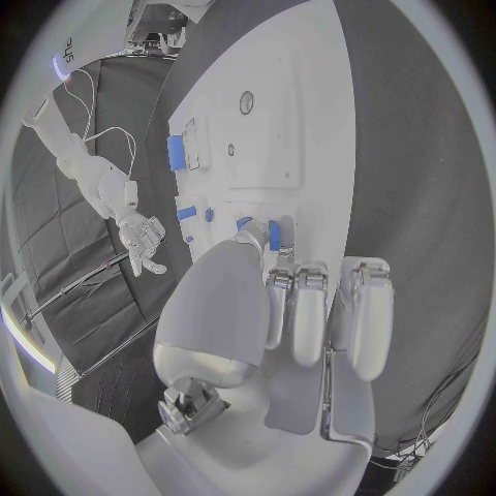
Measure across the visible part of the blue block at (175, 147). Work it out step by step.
True size ≈ 6.0 cm
Edge pixels: (174, 135), (178, 169)
Size in the image = √((178 − 174)² + (169 − 135)²) = 34 px
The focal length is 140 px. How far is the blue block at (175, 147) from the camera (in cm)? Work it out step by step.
Distance = focal length × true size ÷ size in the image = 140 × 6.0 ÷ 34 = 24.7 cm
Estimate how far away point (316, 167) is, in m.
0.11
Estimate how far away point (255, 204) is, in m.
0.16
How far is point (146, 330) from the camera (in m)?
0.91
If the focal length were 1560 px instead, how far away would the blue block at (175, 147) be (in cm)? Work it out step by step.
Distance = focal length × true size ÷ size in the image = 1560 × 6.0 ÷ 34 = 275.3 cm
